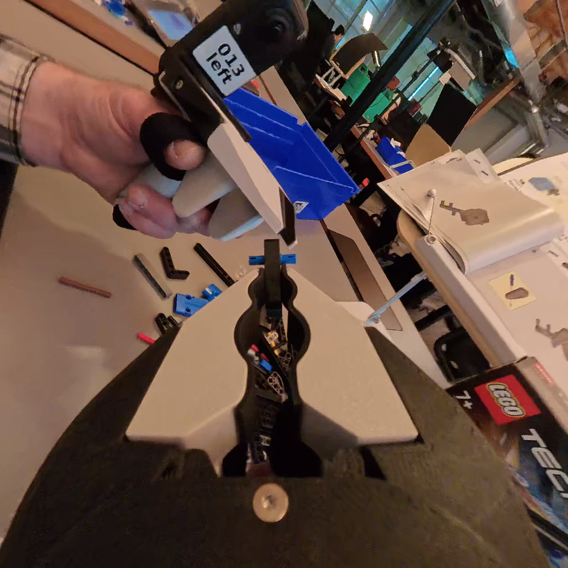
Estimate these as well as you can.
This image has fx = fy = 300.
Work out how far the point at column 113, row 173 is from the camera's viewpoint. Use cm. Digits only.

22.2

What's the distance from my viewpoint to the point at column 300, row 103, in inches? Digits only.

102.6

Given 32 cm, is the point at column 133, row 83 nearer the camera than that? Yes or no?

No.

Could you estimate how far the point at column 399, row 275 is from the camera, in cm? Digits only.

230.3

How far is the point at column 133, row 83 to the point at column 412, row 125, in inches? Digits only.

113.9

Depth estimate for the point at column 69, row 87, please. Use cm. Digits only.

20.5

